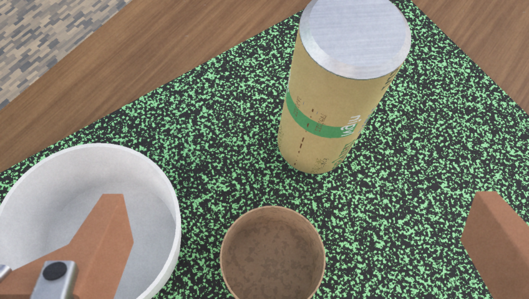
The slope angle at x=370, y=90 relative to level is 90 deg.
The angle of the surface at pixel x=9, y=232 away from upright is 6 deg.
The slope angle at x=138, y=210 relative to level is 0 deg.
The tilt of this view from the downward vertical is 23 deg.
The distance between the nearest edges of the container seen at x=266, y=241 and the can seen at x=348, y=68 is 0.038 m.
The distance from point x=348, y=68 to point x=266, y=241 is 0.143 m.
